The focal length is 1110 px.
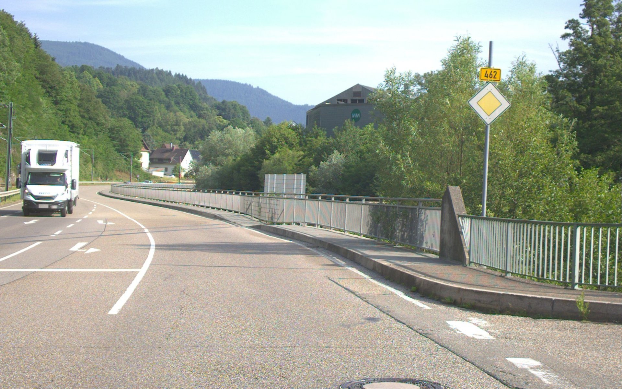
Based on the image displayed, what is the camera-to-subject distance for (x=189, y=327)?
1262 centimetres

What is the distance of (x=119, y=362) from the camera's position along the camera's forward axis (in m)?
10.0

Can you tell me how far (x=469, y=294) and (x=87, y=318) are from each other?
5136 millimetres

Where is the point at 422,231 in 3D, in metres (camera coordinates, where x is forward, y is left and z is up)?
(25.45, -2.60, -0.94)

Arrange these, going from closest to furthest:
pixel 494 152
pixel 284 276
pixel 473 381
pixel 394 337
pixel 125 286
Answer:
pixel 473 381 < pixel 394 337 < pixel 125 286 < pixel 284 276 < pixel 494 152

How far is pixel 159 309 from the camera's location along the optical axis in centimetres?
1458

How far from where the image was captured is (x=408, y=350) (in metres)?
10.9

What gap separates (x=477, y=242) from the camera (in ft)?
65.6

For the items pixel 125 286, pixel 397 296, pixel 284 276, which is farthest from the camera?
pixel 284 276

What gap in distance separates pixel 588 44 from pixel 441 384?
7429 centimetres

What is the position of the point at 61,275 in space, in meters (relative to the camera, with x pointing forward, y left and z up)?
(20.34, 4.54, -1.55)

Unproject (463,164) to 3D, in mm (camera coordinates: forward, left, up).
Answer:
(26602, -3709, 631)

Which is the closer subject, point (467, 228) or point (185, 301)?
point (185, 301)

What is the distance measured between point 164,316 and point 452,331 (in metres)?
3.61

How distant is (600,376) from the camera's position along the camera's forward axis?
950 cm

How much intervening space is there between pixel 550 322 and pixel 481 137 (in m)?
12.4

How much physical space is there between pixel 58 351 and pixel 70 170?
44.7m

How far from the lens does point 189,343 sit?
1121 cm

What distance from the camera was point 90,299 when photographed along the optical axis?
1590 cm

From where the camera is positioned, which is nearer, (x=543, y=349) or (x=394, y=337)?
(x=543, y=349)

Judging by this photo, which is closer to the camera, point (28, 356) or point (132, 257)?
point (28, 356)

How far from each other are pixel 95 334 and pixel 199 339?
4.18ft

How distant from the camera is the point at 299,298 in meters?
16.2
